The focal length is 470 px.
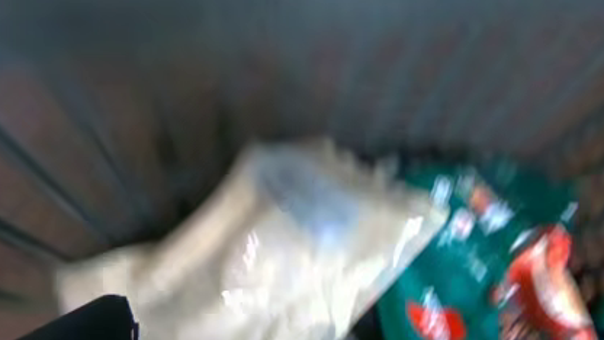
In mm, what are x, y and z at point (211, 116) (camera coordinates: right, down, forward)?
(-50, -30, 275)

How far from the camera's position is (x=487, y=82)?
31.6 centimetres

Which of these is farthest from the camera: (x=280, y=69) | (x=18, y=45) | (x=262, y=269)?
(x=262, y=269)

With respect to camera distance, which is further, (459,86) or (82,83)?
(459,86)

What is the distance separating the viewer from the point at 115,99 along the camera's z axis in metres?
0.241

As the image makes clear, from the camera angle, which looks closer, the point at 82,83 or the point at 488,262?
the point at 82,83

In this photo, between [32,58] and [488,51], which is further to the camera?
[488,51]

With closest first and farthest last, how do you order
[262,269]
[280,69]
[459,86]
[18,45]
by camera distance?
[18,45] < [280,69] < [262,269] < [459,86]

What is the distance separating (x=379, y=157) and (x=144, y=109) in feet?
0.607

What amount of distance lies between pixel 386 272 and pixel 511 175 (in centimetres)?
12.5

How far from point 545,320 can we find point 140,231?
280 millimetres

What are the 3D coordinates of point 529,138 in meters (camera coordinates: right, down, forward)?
(0.187, -0.026, 0.366)

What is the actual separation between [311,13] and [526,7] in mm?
127

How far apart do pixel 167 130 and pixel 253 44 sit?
0.077 metres

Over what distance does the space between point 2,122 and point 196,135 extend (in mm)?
94

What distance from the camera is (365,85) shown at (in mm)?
287

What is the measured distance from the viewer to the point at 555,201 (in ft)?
1.001

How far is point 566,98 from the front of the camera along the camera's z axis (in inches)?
12.70

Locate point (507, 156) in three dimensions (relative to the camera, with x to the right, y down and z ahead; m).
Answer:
(0.159, -0.011, 0.348)

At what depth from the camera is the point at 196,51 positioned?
0.227 m

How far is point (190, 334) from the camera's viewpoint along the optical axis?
0.283 metres

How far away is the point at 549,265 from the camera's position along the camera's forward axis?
0.257 metres

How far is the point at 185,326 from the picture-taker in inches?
11.21
